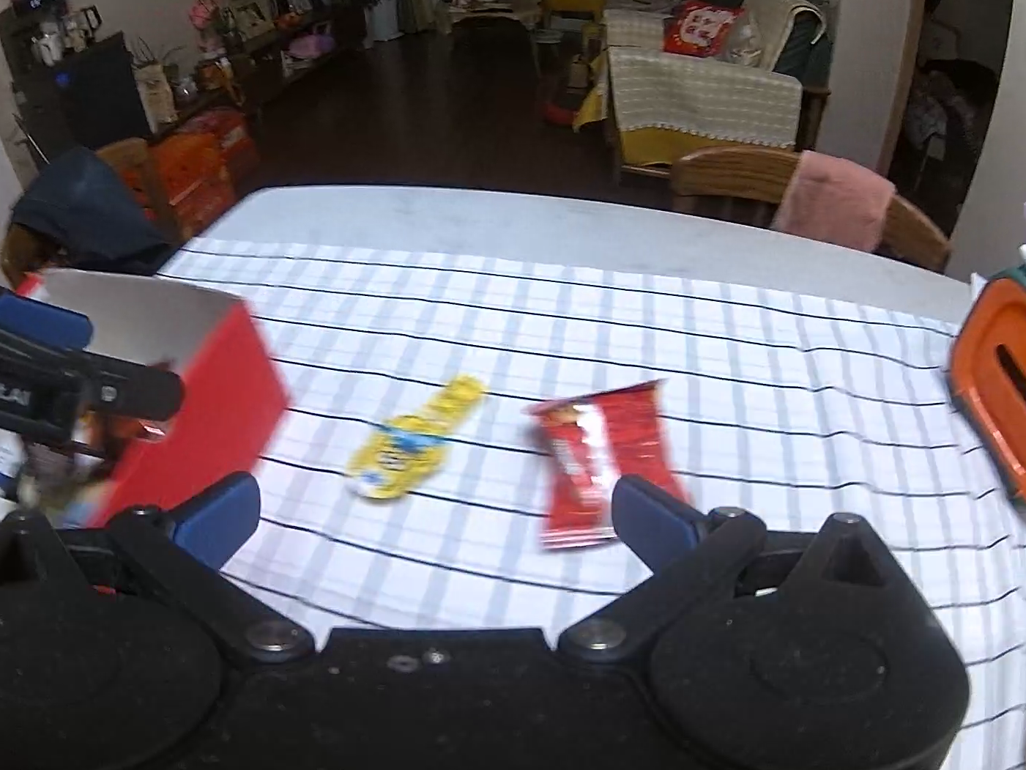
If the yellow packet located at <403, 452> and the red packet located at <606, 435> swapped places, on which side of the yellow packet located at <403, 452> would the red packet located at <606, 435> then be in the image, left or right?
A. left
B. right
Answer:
A
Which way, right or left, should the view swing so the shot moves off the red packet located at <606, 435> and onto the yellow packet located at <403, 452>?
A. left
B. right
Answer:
A
